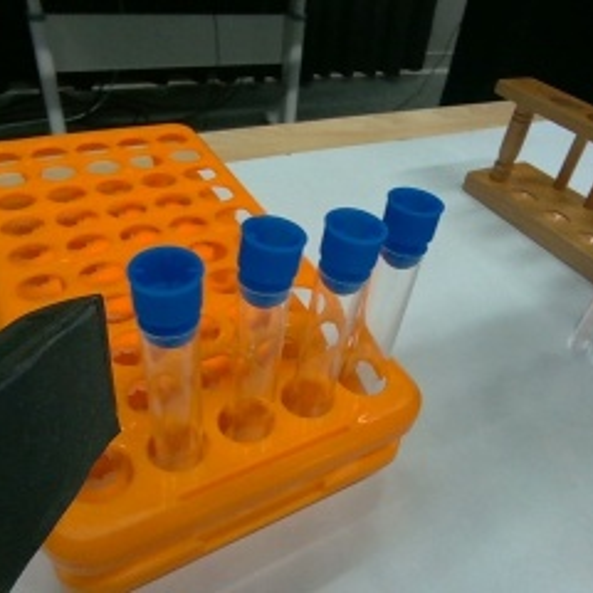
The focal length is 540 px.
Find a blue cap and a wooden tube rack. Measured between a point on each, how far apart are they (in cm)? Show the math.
Blue cap: at (275, 238), depth ~ 13.2 cm
Wooden tube rack: at (562, 216), depth ~ 37.8 cm
Difference in the image plane ~ 18.5 cm
Depth difference = 37.8 - 13.2 = 24.6 cm
Straight-line distance = sqrt(difference in the image plane**2 + depth difference**2) = sqrt(18.5**2 + 24.6**2) = 30.8 cm
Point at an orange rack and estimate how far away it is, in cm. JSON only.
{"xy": [85, 196], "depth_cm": 25.7}
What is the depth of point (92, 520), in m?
0.140
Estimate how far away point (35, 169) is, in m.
0.273
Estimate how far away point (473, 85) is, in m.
1.488
